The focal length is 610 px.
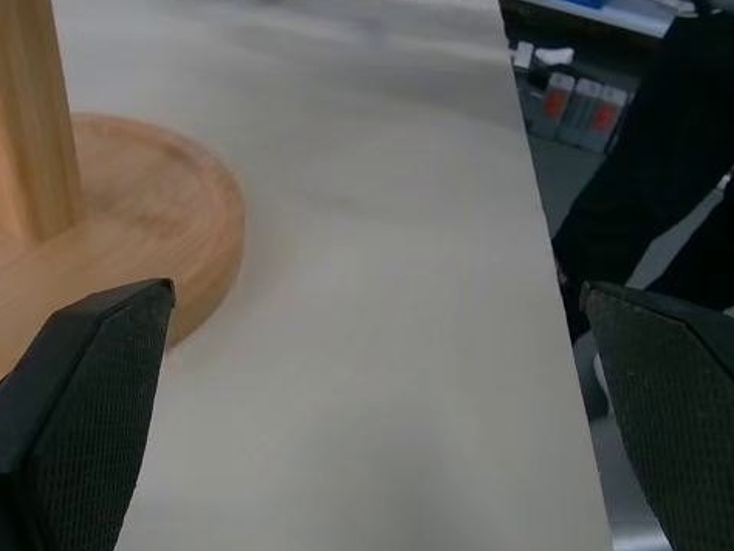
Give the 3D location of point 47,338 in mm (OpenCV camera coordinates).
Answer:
(-38, 7, 70)

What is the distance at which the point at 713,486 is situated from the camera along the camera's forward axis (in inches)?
2.83

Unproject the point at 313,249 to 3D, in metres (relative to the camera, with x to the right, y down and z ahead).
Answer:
(-0.020, -0.010, 0.224)

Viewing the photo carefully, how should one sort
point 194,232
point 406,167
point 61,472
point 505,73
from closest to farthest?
point 61,472 < point 194,232 < point 406,167 < point 505,73

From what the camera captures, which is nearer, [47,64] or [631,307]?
[631,307]

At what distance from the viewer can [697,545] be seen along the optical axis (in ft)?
0.24

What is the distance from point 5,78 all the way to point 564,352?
0.603 feet

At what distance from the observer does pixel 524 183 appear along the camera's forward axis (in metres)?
0.28

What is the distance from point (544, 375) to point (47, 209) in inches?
6.43

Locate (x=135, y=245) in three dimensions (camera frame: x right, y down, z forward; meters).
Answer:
(-0.075, -0.010, 0.193)

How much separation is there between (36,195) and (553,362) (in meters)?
0.17

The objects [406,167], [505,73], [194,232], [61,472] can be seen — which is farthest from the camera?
[505,73]

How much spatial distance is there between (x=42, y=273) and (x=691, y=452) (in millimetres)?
173

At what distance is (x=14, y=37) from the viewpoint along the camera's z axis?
0.14m

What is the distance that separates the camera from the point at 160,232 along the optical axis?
0.653 ft

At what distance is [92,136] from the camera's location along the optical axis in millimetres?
233

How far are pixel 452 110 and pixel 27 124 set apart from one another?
218mm

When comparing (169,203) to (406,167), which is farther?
(406,167)

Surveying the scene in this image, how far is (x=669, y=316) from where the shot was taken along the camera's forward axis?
0.08 meters

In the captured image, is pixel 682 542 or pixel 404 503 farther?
pixel 404 503

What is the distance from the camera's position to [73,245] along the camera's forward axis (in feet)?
0.62

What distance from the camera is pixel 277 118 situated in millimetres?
289

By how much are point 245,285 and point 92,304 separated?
12.6cm
